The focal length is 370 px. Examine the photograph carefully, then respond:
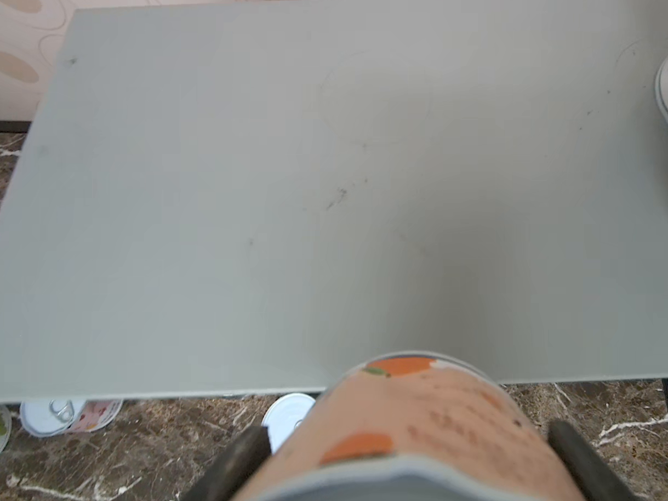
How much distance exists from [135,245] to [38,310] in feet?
0.148

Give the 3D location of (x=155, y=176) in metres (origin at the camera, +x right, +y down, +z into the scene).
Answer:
(-0.086, -0.035, 0.203)

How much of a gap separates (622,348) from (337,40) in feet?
0.673

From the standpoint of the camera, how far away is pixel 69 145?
0.220 meters

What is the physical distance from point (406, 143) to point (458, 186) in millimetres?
34

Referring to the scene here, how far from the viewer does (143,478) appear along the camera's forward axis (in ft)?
1.684

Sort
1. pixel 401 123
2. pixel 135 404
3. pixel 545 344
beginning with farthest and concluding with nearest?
pixel 135 404 → pixel 401 123 → pixel 545 344

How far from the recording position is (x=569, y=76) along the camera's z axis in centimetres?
17.3

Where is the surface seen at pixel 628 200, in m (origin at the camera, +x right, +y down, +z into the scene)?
(0.137, -0.021, 0.147)

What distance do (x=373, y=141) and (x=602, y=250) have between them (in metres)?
0.119

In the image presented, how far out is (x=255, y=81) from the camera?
21.2 cm

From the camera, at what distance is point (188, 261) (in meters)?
0.184

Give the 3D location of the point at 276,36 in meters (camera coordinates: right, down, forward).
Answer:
(-0.031, -0.117, 0.220)

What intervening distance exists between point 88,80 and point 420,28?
189 mm

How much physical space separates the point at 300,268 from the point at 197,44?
0.481 ft

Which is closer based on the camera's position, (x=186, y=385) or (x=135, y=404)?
(x=186, y=385)

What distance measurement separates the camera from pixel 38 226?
207 mm

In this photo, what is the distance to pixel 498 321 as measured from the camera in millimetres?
146

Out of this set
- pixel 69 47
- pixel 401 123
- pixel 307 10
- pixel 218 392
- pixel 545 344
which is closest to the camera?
pixel 545 344

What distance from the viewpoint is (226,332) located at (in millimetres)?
170

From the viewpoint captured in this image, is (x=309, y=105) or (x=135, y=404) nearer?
(x=309, y=105)

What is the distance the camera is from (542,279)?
146mm

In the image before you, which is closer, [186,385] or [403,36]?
[186,385]
